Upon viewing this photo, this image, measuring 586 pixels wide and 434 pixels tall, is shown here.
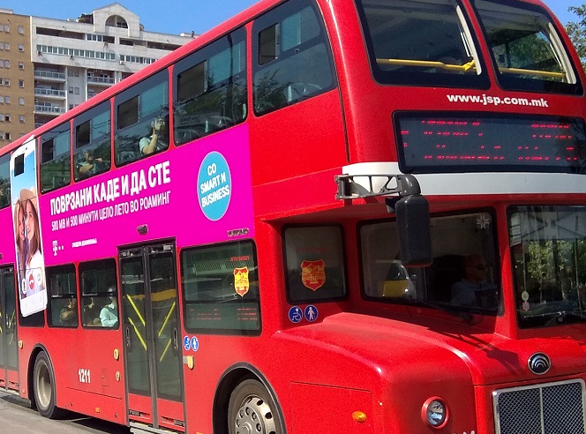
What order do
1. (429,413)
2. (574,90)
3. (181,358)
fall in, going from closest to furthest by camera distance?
(429,413) < (574,90) < (181,358)

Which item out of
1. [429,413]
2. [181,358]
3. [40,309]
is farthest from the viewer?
[40,309]

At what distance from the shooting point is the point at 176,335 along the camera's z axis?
8960 mm

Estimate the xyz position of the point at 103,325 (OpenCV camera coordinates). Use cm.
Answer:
(-238, 137, 1081)

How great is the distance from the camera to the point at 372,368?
598 cm

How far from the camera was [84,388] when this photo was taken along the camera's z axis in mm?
11410

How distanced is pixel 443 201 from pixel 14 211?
9.46 metres

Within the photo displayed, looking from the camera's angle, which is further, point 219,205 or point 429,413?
point 219,205

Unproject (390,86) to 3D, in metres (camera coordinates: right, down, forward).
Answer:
(0.72, -0.97, 6.35)

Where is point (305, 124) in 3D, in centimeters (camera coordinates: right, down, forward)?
(10, -73, 678)

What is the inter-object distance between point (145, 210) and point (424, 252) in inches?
181

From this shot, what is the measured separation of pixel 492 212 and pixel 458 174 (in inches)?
18.3

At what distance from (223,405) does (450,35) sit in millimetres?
4006

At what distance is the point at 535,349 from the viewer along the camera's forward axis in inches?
250

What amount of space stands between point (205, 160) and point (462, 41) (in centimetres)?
279

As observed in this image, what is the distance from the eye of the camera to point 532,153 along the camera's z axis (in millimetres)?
6625

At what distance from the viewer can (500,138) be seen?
21.4 ft

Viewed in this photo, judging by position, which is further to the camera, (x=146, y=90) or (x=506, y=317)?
(x=146, y=90)

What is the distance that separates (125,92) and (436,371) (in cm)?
586

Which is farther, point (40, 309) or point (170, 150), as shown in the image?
point (40, 309)

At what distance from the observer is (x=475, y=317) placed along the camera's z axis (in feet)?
21.6

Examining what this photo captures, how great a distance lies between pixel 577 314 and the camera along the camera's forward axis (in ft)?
22.2

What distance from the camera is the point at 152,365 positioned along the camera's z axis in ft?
31.3
